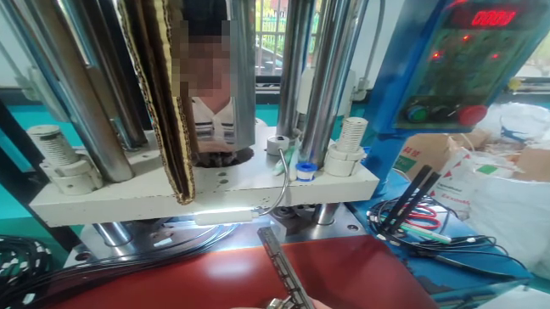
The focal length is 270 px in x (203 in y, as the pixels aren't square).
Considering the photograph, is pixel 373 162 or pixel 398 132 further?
pixel 373 162

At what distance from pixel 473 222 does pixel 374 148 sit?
126.4 cm

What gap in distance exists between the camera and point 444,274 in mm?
367

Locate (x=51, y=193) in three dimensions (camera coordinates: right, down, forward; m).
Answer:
(-0.276, 0.063, 0.314)

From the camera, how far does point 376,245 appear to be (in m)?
0.418

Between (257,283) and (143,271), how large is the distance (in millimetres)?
173

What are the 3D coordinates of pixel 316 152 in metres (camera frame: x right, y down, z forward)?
(0.060, -0.003, 0.403)

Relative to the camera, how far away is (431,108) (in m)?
0.460

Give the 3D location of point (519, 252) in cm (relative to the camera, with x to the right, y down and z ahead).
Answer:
(122.5, 64.6, 125.4)

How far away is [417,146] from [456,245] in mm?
1240

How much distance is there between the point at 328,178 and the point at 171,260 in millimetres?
287

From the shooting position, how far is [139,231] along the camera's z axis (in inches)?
16.88

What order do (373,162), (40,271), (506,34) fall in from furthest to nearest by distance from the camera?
(373,162)
(506,34)
(40,271)

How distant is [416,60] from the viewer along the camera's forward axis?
16.59 inches

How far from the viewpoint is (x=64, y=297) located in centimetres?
29.6

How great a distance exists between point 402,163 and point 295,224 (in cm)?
133.2

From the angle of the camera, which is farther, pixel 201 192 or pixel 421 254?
pixel 421 254

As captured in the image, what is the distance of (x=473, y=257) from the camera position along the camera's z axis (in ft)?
1.307

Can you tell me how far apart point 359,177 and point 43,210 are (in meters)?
0.419

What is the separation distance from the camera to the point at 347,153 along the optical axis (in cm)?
37.9

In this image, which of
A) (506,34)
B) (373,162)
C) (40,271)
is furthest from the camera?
(373,162)

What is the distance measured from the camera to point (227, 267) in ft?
1.213

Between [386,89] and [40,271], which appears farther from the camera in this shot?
[386,89]
